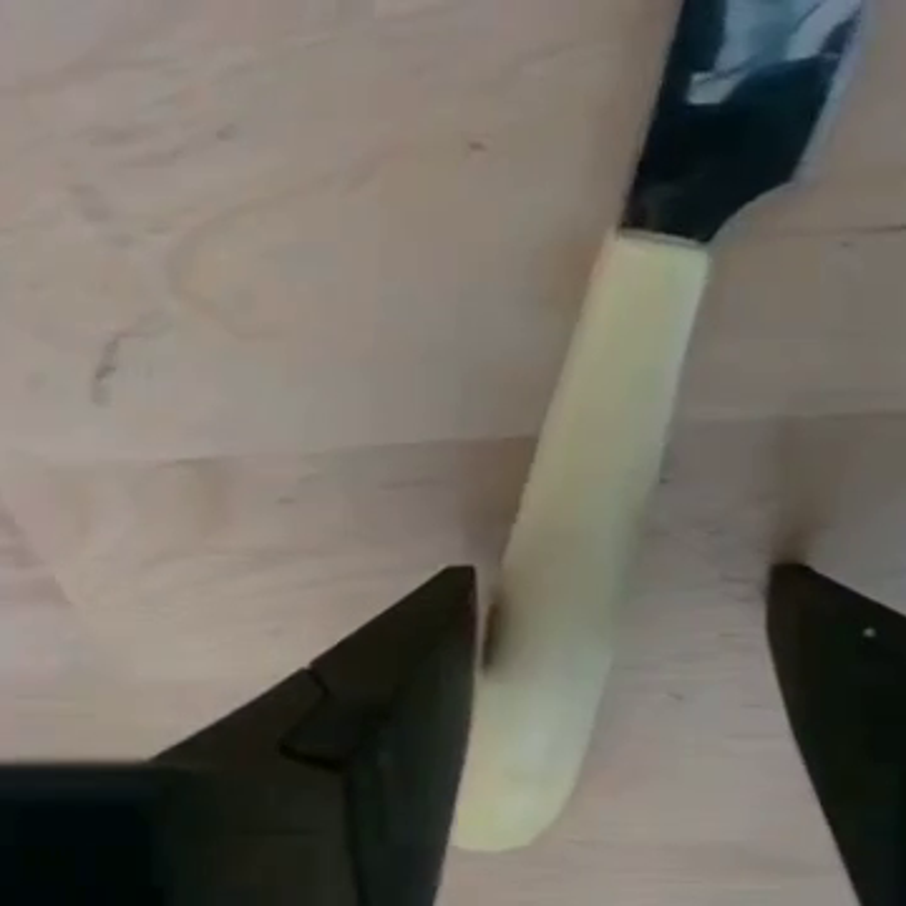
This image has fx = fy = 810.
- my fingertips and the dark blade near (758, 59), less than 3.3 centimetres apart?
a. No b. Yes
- a. No
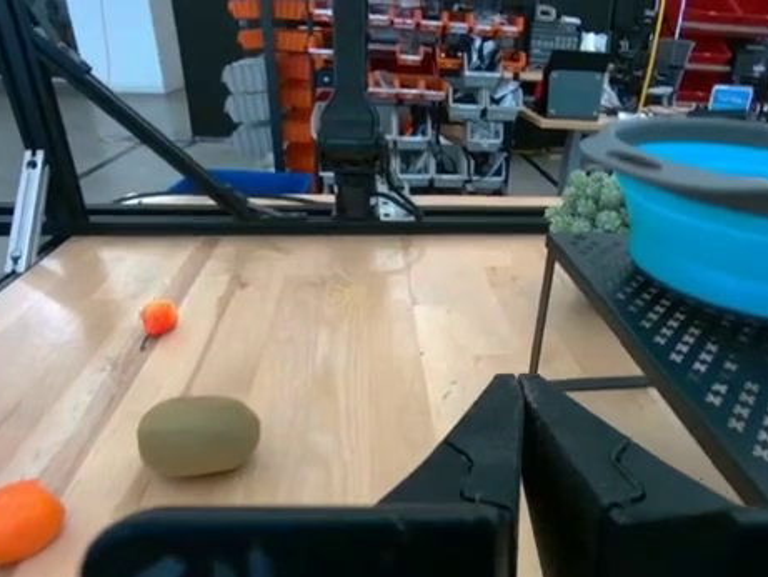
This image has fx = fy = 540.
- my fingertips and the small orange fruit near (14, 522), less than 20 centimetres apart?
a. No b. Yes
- a. No
